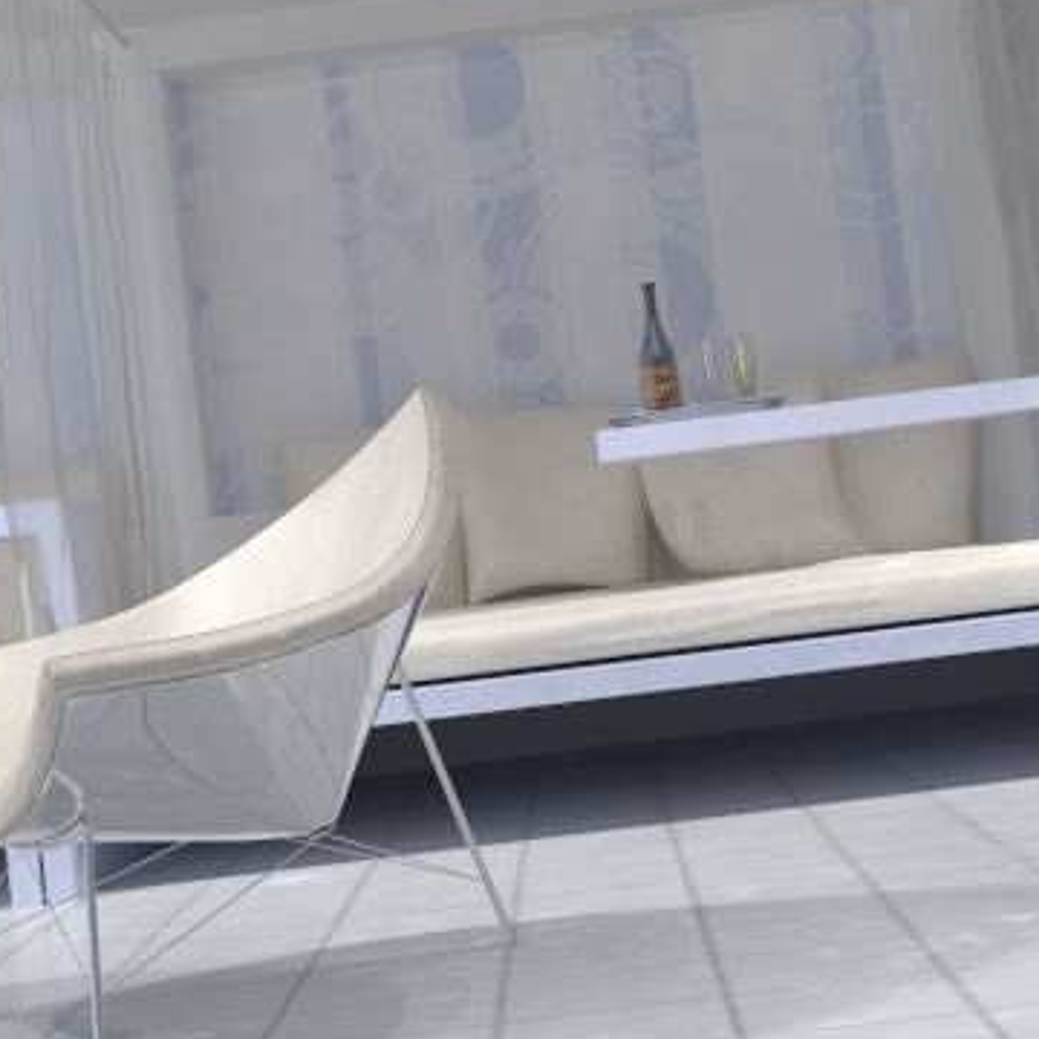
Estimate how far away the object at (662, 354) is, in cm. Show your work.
Opposite edges: (649, 279), (663, 410)
Real size ≈ 29.0 cm
Size in the image = sqrt((663 - 649)^2 + (410 - 279)^2) = 132 px
Focal length ≈ 2560 px
Distance = focal length * real size / size in the image = 2560 * 29.0 / 132 = 562.4 cm
